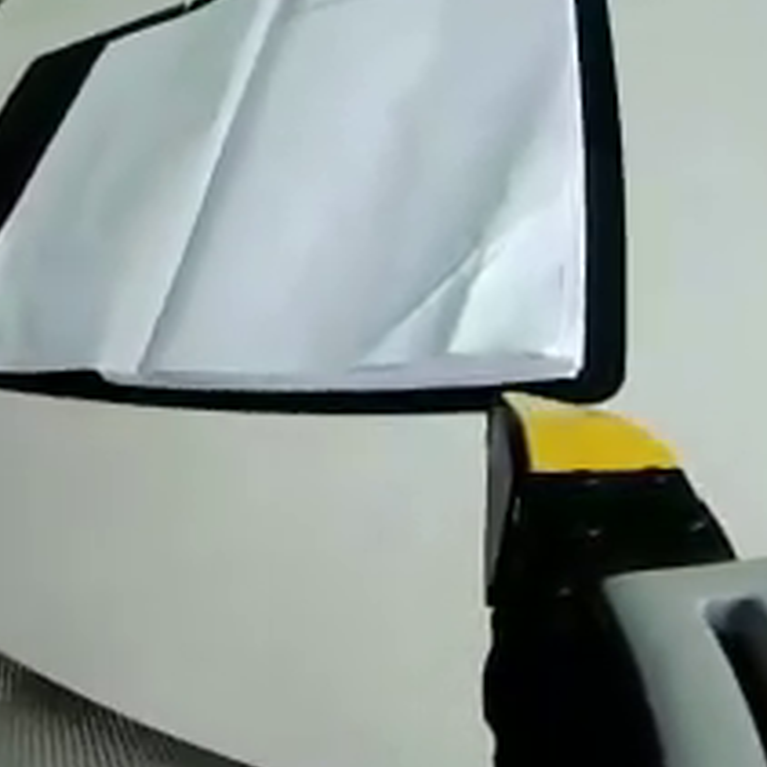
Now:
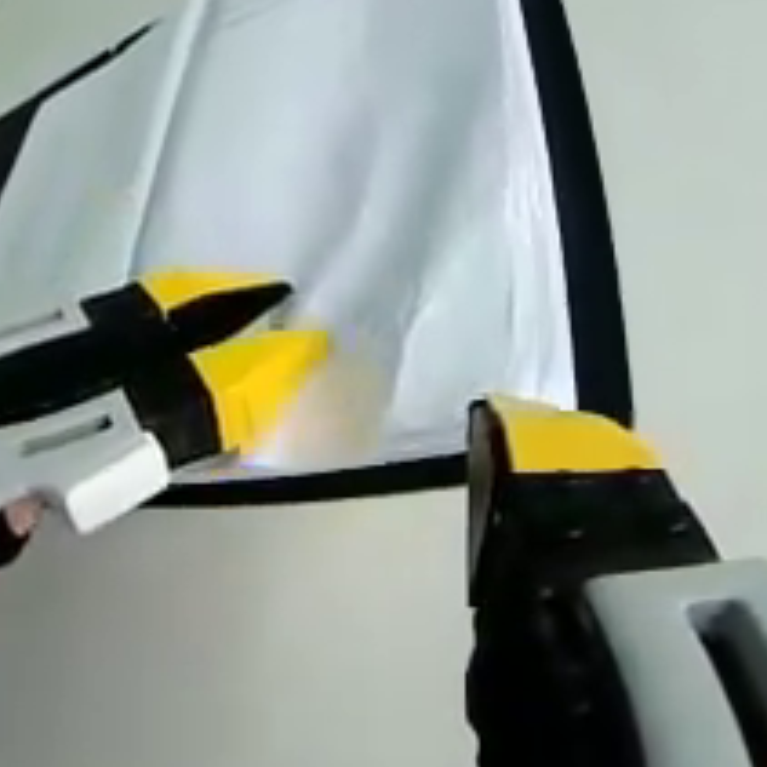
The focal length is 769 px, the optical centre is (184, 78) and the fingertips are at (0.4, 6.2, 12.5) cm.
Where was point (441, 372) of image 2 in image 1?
[493, 322]
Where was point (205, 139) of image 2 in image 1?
[284, 104]
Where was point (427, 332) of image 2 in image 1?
[489, 286]
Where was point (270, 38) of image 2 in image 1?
[353, 25]
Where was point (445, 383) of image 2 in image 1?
[501, 331]
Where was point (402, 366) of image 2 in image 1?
[465, 310]
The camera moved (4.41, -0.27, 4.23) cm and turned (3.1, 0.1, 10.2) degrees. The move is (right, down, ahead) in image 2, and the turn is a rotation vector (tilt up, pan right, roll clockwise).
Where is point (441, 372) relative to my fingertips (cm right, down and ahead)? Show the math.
Match in image 1: (493, 322)
Lens distortion: too large to triangulate
Depth by eye ~ 18.8 cm
Right of the camera ~ 6.9 cm
Down from the camera ~ 7.9 cm
From the fingertips = (right, down, depth) - fingertips = (6.9, 7.9, 18.8) - (0.4, 6.2, 12.5) = (6.5, 1.7, 6.3) cm
Between the fingers? no
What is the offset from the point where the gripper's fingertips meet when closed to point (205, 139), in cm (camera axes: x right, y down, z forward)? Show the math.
Match in image 1: (284, 104)
Lens distortion: small
Without the rotation = (284, 104) rotated by (-3.1, -0.1, -10.2) degrees = (290, 127)
Disparity in x = 290 - 205 = 85 px
Pixels from centre = 290 - 184 = 106 px
Depth = (focal length * move right - pixels from centre * move ahead) / disparity = (769 * 4.41 - 106 * 4.23) / 85 = (3391.29 - 448.38) / 85 = 2942.91 / 85 = 34.6 cm
Right of the camera = (x - centre x) * depth / focal length = (205 - 184) * 34.6 / 769 = 0.9 cm
Down from the camera = (y - centre y) * depth / focal length = (139 - 78) * 34.6 / 769 = 2.7 cm
From the fingertips = (right, down, depth) - fingertips = (0.9, 2.7, 34.6) - (0.4, 6.2, 12.5) = (0.5, -3.5, 22.1) cm
Between the fingers? no
